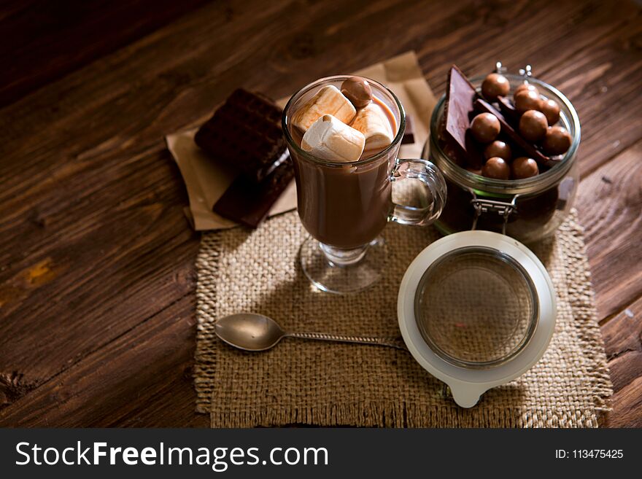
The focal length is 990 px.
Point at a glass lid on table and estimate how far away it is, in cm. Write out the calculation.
Pixel: (476, 308)
Edge pixels: (419, 286), (534, 329)
Size in the image = sqrt((534 - 419)^2 + (329 - 286)^2) = 123 px
Real size: about 8.1 cm
Distance = focal length * real size / size in the image = 990 * 8.1 / 123 = 65.2 cm
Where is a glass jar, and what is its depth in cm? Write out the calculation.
Pixel: (508, 196)
Edge pixels: (435, 222), (576, 155)
Size in the image = sqrt((576 - 435)^2 + (222 - 155)^2) = 156 px
Real size: about 10.4 cm
Distance = focal length * real size / size in the image = 990 * 10.4 / 156 = 66.0 cm
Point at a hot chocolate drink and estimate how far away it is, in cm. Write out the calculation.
Pixel: (351, 178)
Edge pixels: (346, 77), (355, 290)
Size in the image = sqrt((355 - 346)^2 + (290 - 77)^2) = 213 px
Real size: about 13.1 cm
Distance = focal length * real size / size in the image = 990 * 13.1 / 213 = 60.9 cm
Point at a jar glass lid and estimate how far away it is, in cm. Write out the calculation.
Pixel: (476, 310)
Edge pixels: (467, 407), (484, 232)
Size in the image = sqrt((484 - 467)^2 + (407 - 232)^2) = 176 px
Real size: about 11.5 cm
Distance = focal length * real size / size in the image = 990 * 11.5 / 176 = 64.7 cm
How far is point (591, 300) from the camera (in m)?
0.674
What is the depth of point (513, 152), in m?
0.644
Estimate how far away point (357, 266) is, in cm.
70.2
